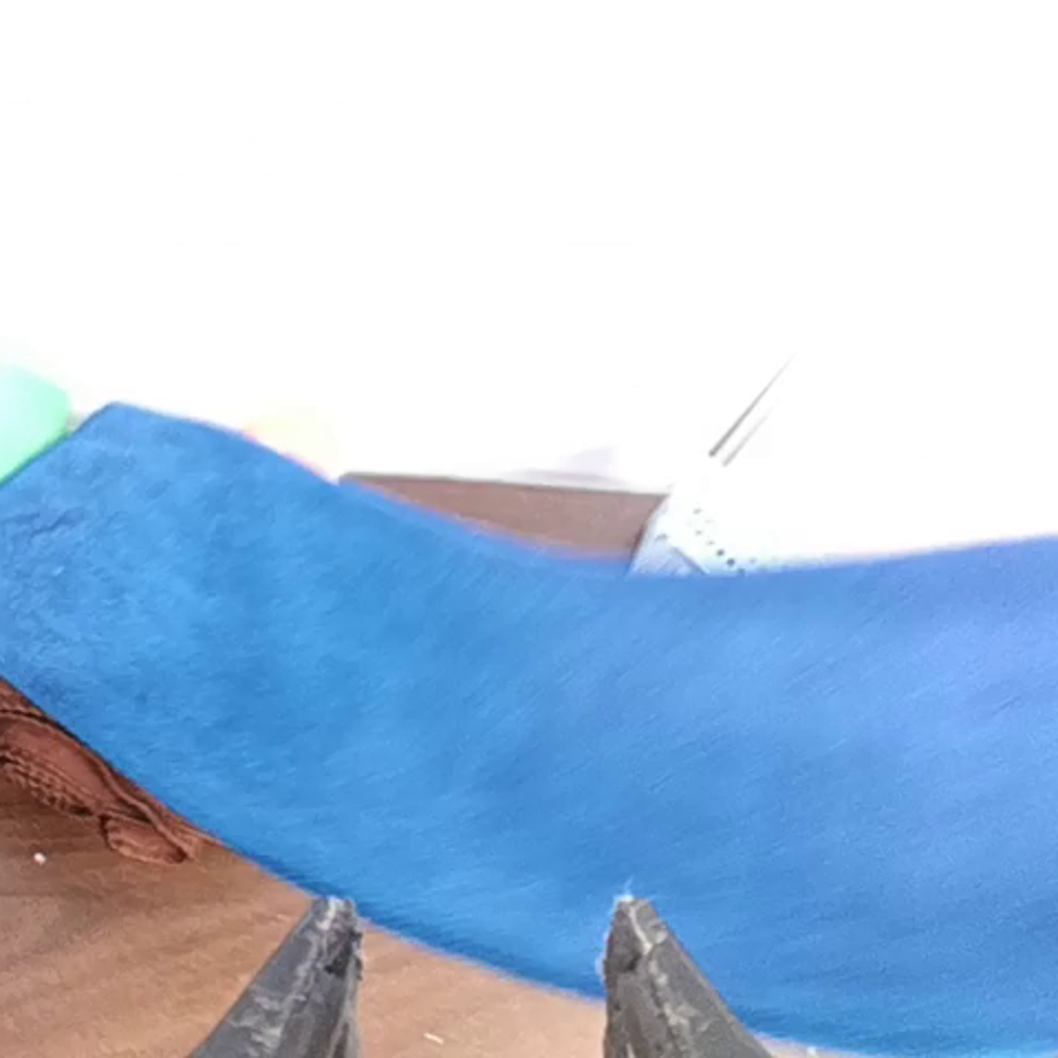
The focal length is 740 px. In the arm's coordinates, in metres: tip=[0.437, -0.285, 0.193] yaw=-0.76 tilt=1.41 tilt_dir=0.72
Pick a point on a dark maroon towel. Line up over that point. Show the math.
Dark maroon towel: pixel (60, 761)
Where the gripper would land: below the picture
Offset right in the picture ≈ -0.081 m
Offset up in the picture ≈ 0.087 m
Picture right, in the arm's axes = (cos(yaw), sin(yaw)) = (cos(-0.76), sin(-0.76)) = (0.725, -0.689)
Picture up, in the arm's axes = (-sin(yaw), cos(yaw)) = (0.689, 0.725)
Move = offset right * picture right + offset up * picture up = -0.081 * (0.725, -0.689) + 0.087 * (0.689, 0.725) = (0.001, 0.119) m
Goal = tip + move = (0.437, -0.285) + (0.001, 0.119) = (0.438, -0.166) m
Length of the move = sqrt(0.001^2 + 0.119^2) = 0.119 m
Lined up before the move (within 0.02 m)? 0.119 >= 0.02, so no
